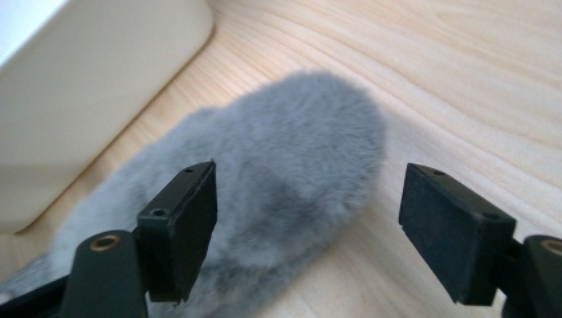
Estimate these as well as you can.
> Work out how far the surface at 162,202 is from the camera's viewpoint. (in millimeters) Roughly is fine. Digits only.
72
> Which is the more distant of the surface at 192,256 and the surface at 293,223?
surface at 293,223
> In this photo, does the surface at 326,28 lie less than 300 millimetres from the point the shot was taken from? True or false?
True.
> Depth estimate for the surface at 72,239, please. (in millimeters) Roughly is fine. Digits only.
189
